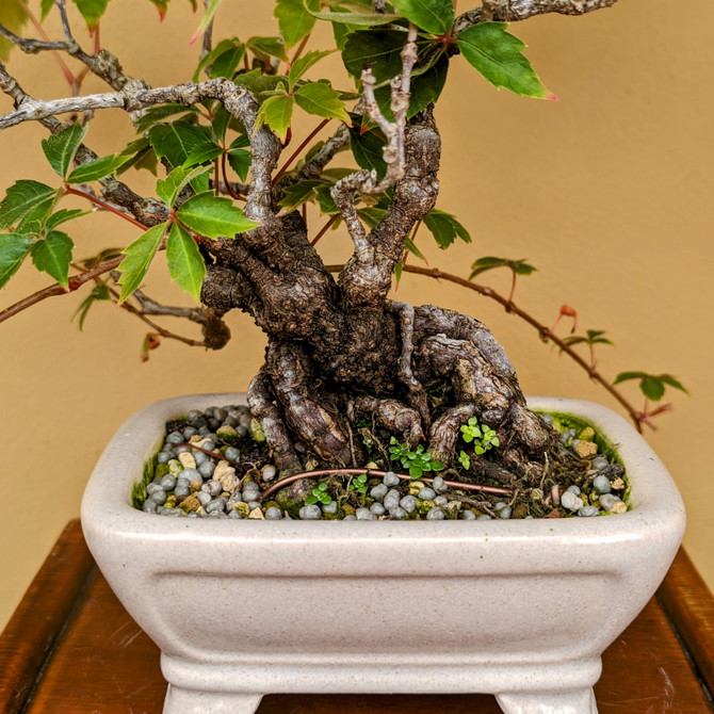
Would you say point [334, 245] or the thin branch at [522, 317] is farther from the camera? point [334, 245]
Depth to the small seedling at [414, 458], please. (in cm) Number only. 48.5
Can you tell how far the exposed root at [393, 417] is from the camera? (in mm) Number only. 493
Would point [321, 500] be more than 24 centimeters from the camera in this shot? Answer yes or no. yes
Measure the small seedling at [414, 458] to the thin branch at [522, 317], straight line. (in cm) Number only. 12.1
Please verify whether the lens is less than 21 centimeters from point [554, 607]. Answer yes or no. no
